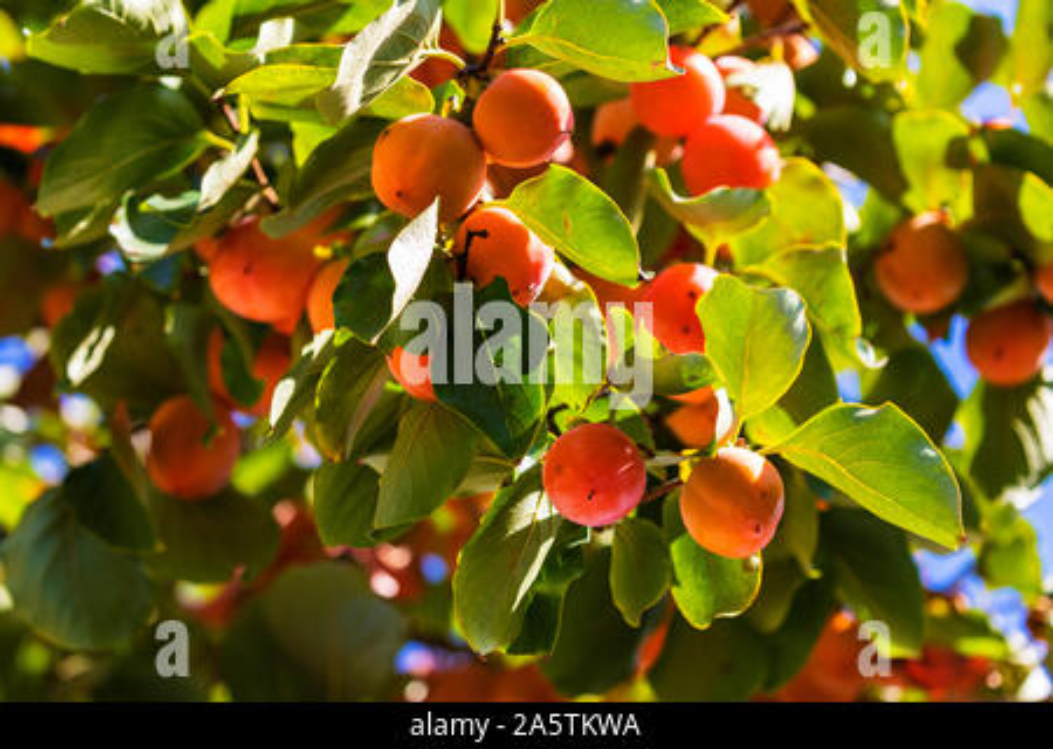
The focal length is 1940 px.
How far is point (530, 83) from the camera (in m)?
0.83
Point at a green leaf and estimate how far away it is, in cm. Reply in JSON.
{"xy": [881, 466], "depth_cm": 83.3}
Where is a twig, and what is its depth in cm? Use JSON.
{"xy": [256, 162], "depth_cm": 96.9}
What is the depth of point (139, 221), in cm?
95.4
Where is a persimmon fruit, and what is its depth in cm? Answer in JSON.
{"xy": [429, 167], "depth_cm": 80.5}
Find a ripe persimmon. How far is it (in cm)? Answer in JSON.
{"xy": [265, 275], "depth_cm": 96.0}
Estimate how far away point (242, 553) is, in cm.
116.5
